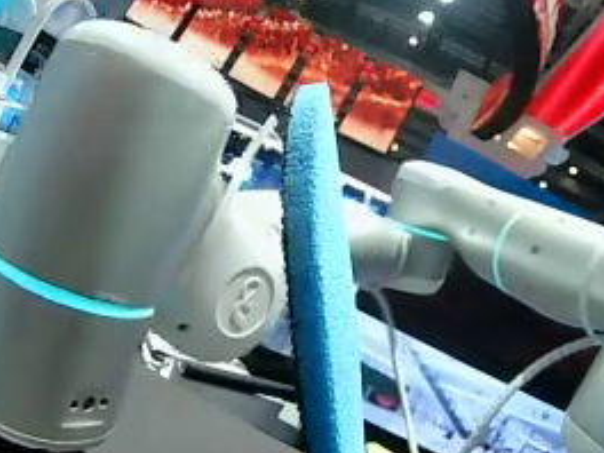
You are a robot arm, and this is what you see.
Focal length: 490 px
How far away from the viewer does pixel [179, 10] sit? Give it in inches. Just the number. 256.5
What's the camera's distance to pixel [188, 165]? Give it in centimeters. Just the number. 20.1
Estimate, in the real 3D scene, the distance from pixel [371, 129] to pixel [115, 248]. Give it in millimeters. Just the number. 6884
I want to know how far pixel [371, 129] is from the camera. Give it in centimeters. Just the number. 683.9
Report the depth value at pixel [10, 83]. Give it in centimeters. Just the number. 438.1
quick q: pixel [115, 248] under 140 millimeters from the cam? nope
